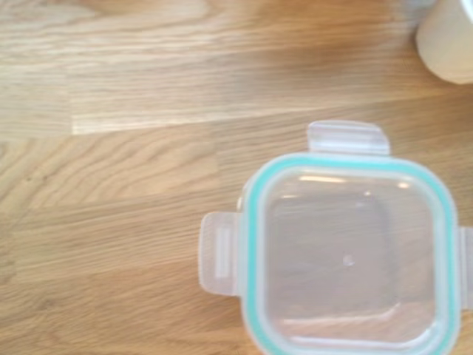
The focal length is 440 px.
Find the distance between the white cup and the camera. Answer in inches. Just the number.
12.4
